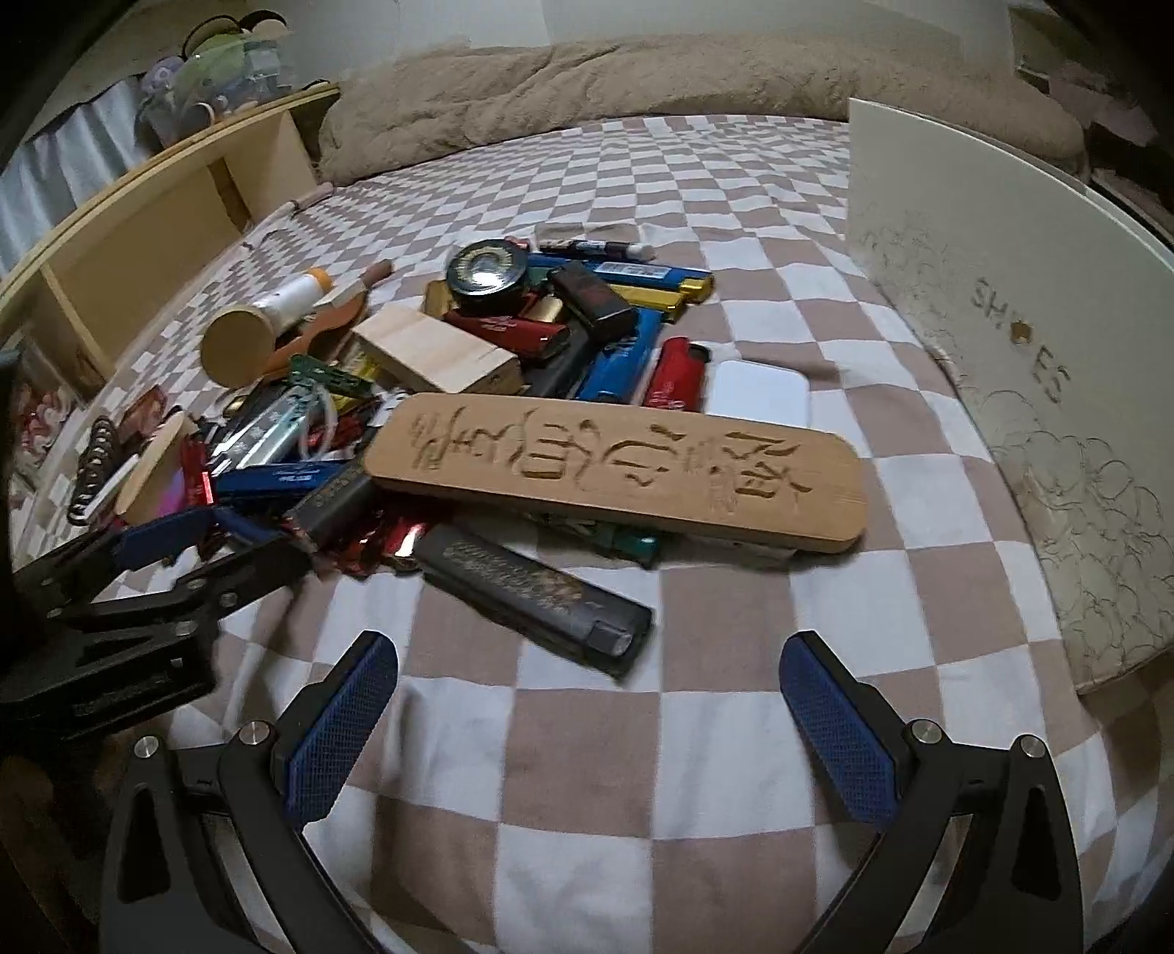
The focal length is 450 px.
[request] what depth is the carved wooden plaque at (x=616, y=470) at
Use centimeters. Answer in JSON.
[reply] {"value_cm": 13.4}
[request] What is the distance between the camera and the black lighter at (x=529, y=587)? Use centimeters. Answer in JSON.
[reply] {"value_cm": 12.3}
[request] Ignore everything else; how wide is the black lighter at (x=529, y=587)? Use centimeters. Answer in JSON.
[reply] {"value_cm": 2.1}
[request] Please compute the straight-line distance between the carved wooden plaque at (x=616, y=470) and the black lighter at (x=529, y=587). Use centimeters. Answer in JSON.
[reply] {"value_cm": 4.3}
